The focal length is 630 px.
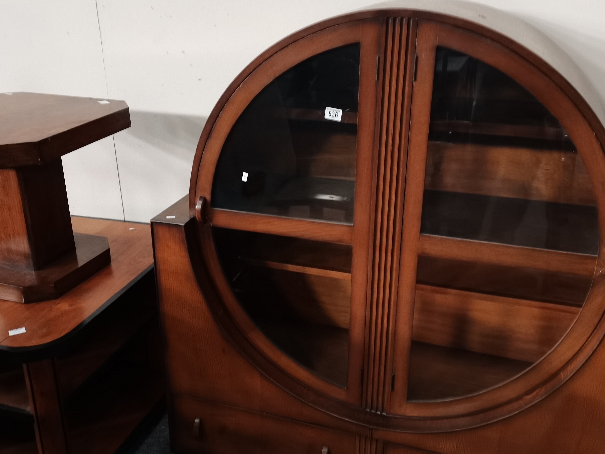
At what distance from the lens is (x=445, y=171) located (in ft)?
4.24

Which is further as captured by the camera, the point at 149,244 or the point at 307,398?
the point at 149,244

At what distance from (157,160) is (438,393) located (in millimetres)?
1112

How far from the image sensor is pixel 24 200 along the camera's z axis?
153cm

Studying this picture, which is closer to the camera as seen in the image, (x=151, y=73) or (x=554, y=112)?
(x=554, y=112)

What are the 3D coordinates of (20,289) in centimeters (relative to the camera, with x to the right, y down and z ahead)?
(-72, 16, 159)

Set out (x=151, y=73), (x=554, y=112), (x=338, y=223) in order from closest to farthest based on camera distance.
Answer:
1. (x=554, y=112)
2. (x=338, y=223)
3. (x=151, y=73)

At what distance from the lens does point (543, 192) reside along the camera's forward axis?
4.14 ft

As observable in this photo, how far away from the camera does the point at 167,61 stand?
1852 millimetres

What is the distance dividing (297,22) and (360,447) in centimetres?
111

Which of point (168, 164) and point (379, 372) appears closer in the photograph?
point (379, 372)

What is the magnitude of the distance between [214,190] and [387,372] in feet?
1.91

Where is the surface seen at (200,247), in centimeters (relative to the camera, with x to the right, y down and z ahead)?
(-25, 5, 152)

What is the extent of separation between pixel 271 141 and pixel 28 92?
1.02 meters

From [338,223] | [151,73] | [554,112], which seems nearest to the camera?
[554,112]

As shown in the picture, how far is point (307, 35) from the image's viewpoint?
1.25 meters

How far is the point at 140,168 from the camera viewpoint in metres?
2.03

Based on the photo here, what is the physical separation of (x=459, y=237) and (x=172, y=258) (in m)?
0.67

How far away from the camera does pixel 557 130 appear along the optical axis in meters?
1.20

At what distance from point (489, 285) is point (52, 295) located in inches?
42.8

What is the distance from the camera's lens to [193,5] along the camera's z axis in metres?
1.77

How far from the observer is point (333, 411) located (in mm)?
1536

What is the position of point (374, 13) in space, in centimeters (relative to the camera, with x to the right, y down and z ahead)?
(13, -40, 120)
